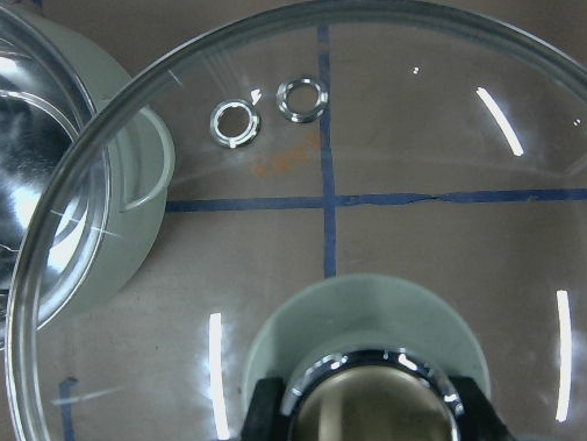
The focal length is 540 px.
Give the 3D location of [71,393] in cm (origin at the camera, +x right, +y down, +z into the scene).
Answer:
(-20.0, 15.6, 50.2)

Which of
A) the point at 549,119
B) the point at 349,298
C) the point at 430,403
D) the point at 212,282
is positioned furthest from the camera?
the point at 212,282

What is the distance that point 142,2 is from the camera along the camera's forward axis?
1.507 feet

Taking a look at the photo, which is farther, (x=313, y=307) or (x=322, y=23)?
(x=322, y=23)

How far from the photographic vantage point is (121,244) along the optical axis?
38.0 cm

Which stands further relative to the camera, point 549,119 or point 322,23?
point 549,119

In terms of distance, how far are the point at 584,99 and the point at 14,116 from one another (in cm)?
41.0

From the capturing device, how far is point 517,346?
1.539 ft

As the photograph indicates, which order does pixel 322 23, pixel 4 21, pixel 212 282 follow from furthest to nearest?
pixel 212 282 > pixel 4 21 > pixel 322 23

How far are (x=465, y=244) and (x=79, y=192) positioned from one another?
1.152 ft

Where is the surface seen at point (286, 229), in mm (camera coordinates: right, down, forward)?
(-6, 8, 472)

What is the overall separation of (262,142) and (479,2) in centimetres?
21.6

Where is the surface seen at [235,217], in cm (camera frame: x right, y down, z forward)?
(-5.0, -0.3, 47.4)

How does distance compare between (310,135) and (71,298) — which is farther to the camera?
(310,135)

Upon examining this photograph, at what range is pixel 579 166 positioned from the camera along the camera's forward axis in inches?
17.62

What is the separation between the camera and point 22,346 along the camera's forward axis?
192 millimetres

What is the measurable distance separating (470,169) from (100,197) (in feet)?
0.965

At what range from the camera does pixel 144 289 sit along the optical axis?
1.595 ft

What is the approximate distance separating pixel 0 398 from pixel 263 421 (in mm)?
469

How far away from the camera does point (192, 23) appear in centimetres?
45.8

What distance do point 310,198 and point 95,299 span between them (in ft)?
0.617

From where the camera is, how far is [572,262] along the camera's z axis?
1.501ft

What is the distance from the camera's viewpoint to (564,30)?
43.7cm
